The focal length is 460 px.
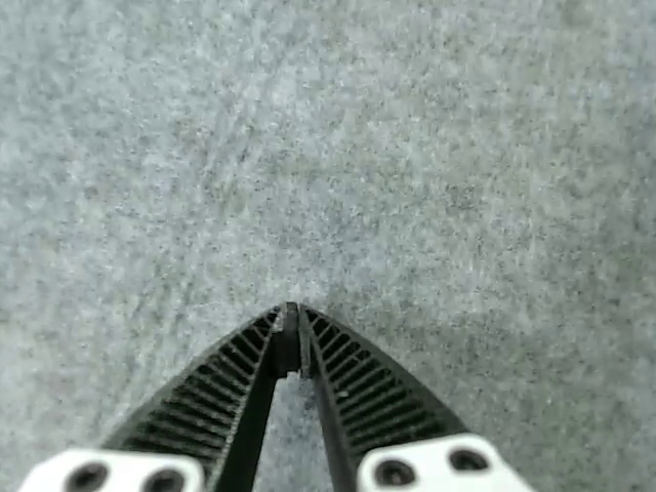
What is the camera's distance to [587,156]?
0.116 meters

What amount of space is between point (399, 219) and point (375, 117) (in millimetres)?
27

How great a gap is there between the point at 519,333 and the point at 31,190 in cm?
13.1

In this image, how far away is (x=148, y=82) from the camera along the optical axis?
0.127 metres

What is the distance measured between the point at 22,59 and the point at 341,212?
99 mm

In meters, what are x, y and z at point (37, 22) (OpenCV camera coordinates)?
(-0.078, -0.061, 0.130)

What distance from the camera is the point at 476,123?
119 mm

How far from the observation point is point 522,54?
0.120 meters

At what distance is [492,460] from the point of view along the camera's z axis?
0.070 metres

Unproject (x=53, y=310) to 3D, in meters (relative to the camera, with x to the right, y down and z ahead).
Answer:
(-0.068, 0.018, 0.122)

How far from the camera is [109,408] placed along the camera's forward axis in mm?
118

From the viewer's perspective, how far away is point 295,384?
113 mm

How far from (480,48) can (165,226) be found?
0.094 meters

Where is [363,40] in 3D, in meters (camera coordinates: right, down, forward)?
(0.013, -0.053, 0.123)

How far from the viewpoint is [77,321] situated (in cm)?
12.1

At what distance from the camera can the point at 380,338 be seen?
114 mm

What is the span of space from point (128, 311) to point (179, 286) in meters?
0.015

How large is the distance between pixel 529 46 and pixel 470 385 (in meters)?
0.087
